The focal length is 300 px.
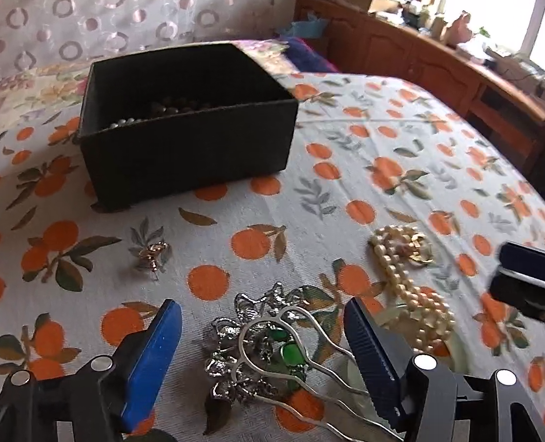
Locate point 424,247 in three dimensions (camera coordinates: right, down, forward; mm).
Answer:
(102, 17, 183)

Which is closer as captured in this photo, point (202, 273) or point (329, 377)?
point (329, 377)

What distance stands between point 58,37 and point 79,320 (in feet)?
6.801

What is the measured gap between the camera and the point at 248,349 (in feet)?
0.397

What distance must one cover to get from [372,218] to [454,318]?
0.279 ft

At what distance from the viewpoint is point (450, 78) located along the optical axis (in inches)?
41.94

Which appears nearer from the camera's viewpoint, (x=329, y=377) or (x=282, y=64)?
(x=329, y=377)

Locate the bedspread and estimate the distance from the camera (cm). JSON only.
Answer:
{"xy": [387, 168], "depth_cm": 23.5}

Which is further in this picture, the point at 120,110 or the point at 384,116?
the point at 384,116

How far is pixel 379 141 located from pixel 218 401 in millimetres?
248

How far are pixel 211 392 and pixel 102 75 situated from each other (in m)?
0.242

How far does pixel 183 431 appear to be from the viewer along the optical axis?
9.8 cm

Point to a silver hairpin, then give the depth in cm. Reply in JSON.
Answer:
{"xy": [264, 349], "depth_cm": 12.2}

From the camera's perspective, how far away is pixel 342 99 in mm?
311

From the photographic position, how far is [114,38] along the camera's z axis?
147.7 cm

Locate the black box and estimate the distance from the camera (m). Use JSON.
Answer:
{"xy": [186, 138], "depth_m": 0.155}

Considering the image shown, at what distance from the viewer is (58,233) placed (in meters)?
0.151

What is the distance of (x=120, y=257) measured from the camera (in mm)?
148

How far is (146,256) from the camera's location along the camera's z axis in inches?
5.94

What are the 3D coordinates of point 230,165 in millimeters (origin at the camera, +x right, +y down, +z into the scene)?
(-26, -35, 184)
